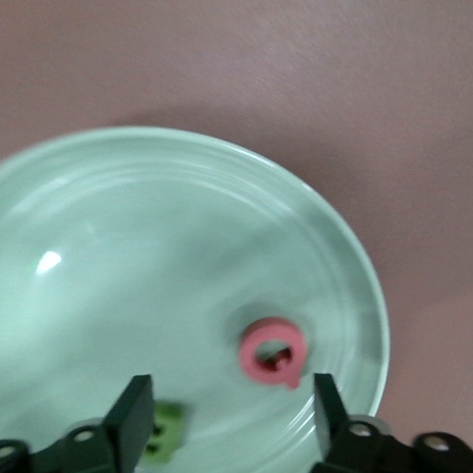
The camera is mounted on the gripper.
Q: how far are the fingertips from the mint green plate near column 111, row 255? About 7.8 cm
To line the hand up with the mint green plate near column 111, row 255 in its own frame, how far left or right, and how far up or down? 5.4 cm left, 5.4 cm up
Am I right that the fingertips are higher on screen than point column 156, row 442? Yes
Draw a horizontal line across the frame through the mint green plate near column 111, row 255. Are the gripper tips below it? Yes
